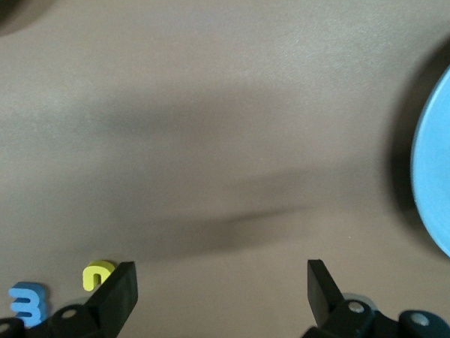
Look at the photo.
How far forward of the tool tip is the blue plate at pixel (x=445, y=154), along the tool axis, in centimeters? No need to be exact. 5
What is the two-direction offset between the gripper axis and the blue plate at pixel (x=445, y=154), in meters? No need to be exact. right by 0.16; up by 0.06
